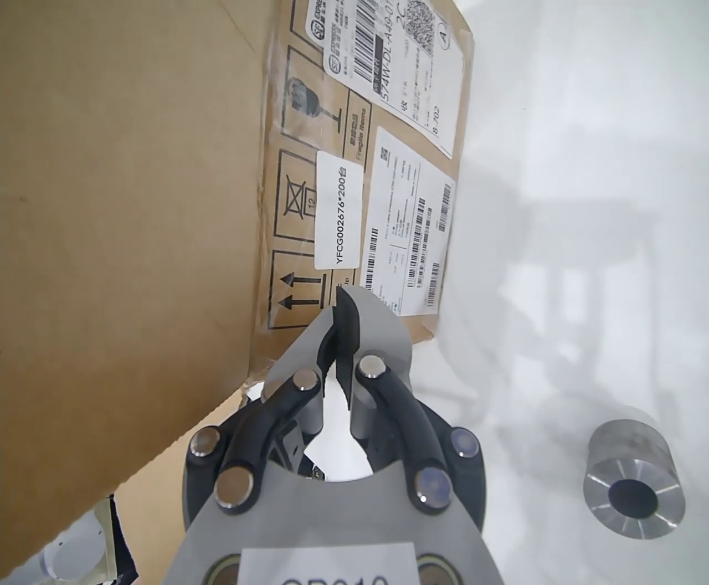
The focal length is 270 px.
<question>In this photo, does pixel (392, 396) lie less than 0.05 metres from the point the shot was taken from?</question>
<answer>Nope.</answer>
<question>what is distance between pixel (392, 396) and pixel (576, 513)</question>
<answer>About 0.203 metres.</answer>
<question>Which is nearer in depth, pixel (590, 32) or pixel (287, 494)?</question>
<answer>Pixel (287, 494).</answer>
<question>Pixel (287, 494) to pixel (493, 476), how far?</question>
<answer>About 0.204 metres.</answer>
